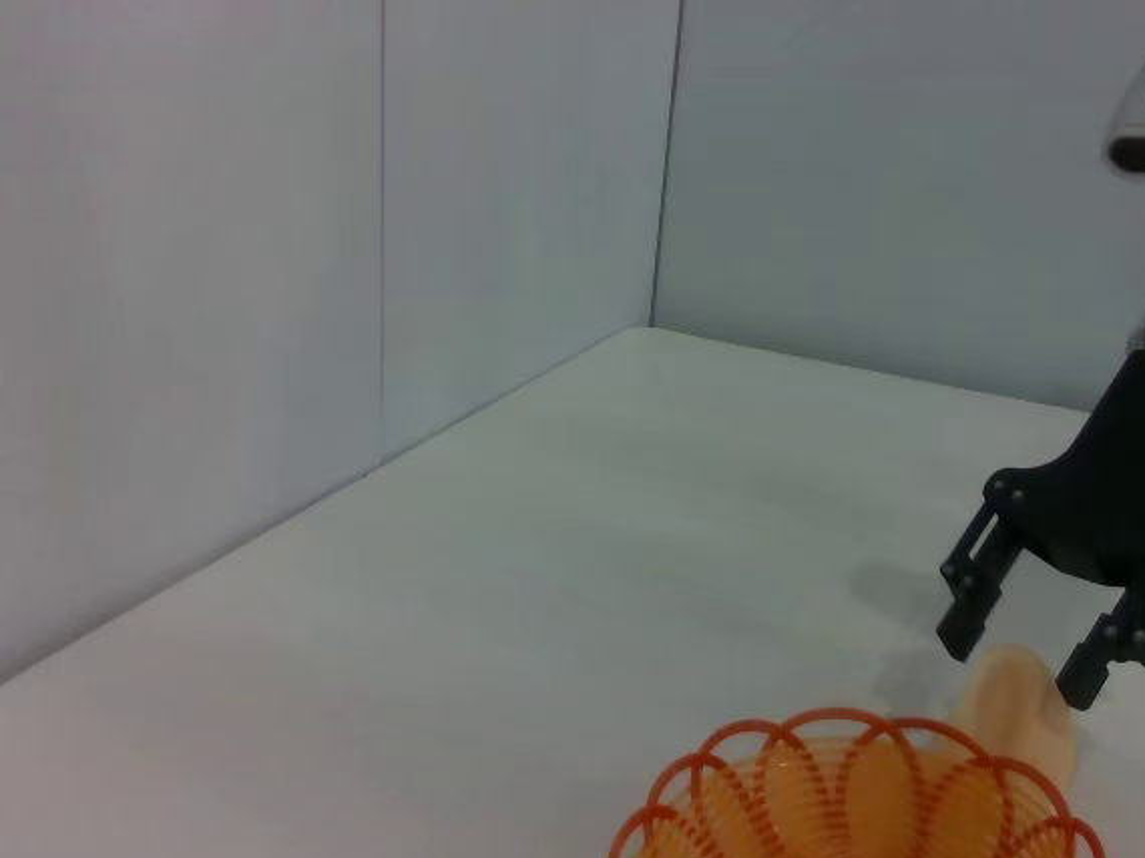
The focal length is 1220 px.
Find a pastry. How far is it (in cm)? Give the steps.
Pixel: (1011, 708)
Opposite edges: (973, 680), (1076, 739)
Size in the image = sqrt((1076 - 973)**2 + (739 - 680)**2) = 119 px
True size ~ 4.9 cm
Distance = focal length * true size / size in the image = 1220 * 4.9 / 119 = 50.2 cm
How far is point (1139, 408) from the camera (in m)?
0.503
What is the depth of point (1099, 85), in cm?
90.4
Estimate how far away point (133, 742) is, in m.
0.473
